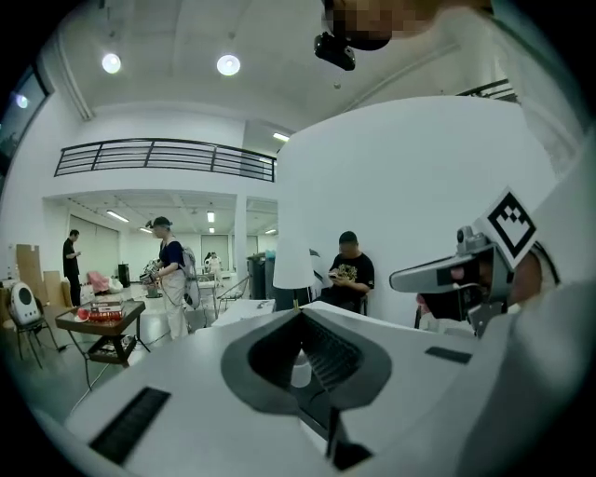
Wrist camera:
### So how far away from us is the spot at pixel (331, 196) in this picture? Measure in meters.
The depth is 1.944 m.

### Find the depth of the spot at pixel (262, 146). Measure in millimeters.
I'd estimate 4561 mm.

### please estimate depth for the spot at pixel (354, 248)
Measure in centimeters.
Roughly 134.5 cm.

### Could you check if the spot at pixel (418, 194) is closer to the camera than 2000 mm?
Yep.

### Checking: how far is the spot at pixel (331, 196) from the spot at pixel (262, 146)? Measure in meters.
Best guess: 4.177 m.

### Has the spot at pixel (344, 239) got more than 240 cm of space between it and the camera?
Nope.

